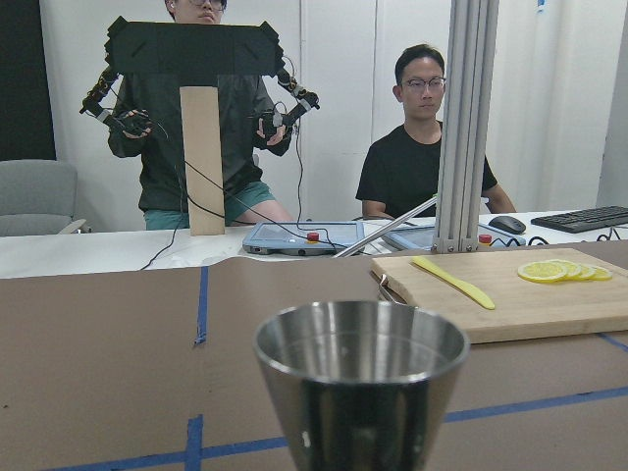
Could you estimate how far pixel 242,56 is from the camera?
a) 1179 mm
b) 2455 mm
a
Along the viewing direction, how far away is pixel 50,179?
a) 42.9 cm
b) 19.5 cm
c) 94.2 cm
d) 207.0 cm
d
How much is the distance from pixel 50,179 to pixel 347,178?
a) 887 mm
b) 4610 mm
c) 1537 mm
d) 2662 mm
c
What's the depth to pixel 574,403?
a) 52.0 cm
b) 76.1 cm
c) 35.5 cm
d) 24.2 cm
c
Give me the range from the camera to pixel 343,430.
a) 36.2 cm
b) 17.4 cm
b
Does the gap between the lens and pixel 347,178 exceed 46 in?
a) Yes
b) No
a
